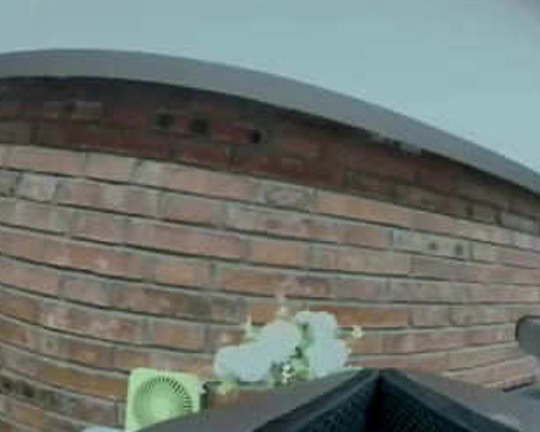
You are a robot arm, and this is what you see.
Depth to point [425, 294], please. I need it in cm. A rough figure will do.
52 cm
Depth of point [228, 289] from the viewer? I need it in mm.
513 mm
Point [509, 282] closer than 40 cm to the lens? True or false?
False
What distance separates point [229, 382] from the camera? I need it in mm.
302 mm
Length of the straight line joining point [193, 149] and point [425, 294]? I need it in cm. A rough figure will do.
60 cm
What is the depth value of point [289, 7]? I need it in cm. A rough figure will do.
47 cm
